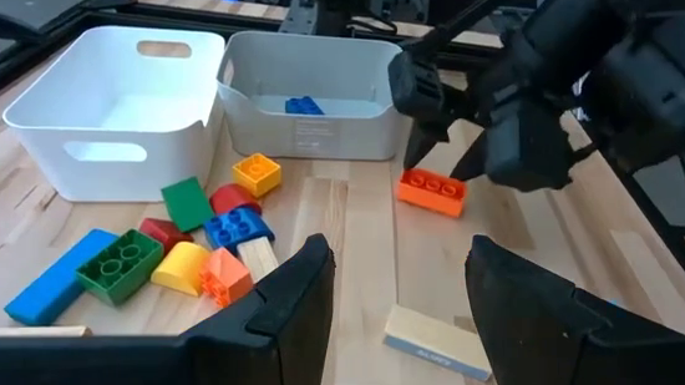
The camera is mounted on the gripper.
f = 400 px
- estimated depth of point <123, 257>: 29.6 cm
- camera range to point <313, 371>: 8.0 cm
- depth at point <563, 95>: 28.2 cm
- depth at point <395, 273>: 33.1 cm
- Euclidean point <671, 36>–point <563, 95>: 7.5 cm
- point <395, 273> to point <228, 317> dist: 27.8 cm
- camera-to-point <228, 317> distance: 6.4 cm
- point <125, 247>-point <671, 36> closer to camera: point <671, 36>
